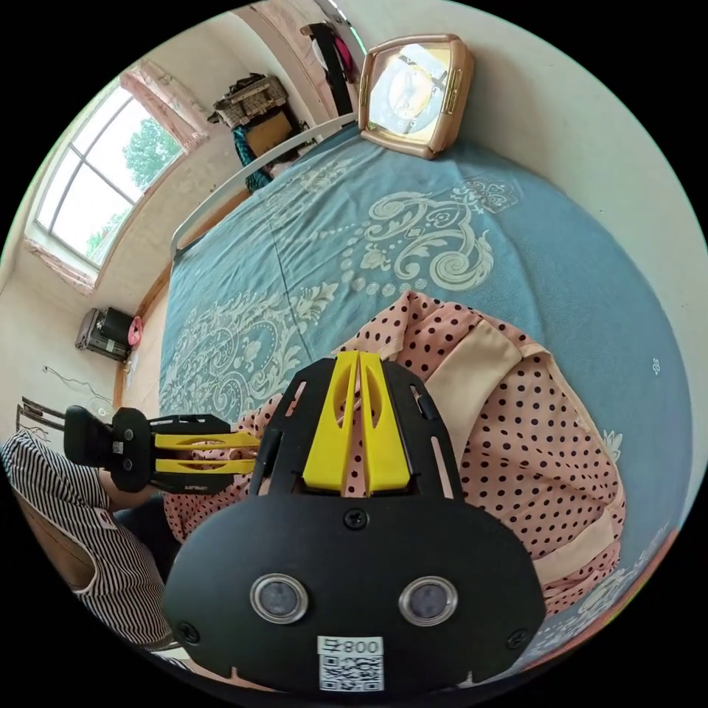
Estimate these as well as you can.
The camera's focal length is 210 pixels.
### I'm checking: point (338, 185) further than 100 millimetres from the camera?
Yes

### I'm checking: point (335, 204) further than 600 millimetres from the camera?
No

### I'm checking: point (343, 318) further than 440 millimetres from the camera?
No

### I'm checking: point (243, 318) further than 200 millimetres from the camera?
Yes

